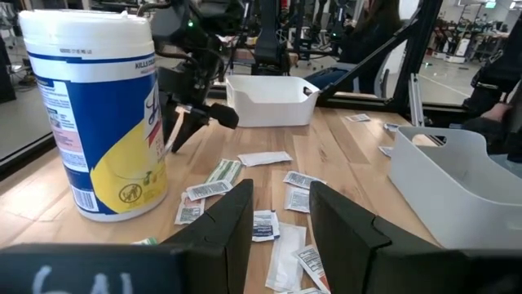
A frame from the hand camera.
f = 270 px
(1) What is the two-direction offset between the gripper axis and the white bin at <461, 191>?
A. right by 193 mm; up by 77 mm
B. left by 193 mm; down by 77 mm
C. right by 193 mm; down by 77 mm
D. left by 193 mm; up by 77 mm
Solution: C.
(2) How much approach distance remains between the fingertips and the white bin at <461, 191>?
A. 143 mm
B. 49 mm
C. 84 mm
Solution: A.
